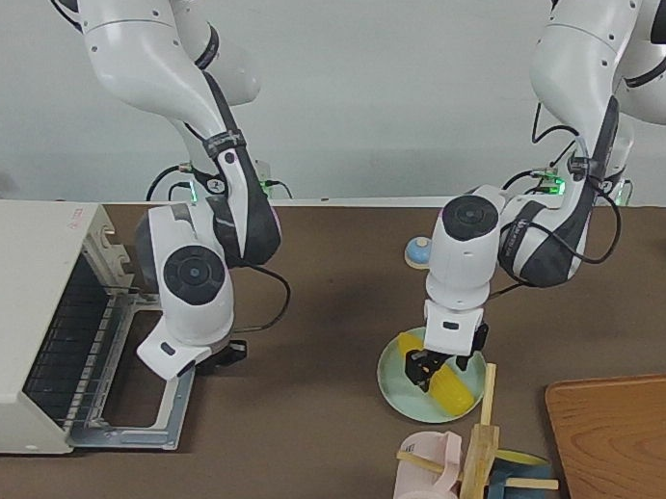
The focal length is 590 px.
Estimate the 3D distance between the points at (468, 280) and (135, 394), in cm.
59.6
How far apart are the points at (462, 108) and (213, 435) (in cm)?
126.2
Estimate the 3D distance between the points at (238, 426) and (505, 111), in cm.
128.4
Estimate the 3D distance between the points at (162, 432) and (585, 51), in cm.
79.8
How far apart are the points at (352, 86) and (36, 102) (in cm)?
90.5
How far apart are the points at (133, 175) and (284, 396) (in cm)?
129.9
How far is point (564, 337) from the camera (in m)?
1.060
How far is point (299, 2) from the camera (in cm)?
149.8
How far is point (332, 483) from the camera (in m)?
0.899
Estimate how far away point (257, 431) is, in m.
0.946
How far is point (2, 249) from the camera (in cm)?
88.5
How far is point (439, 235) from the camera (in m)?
0.733
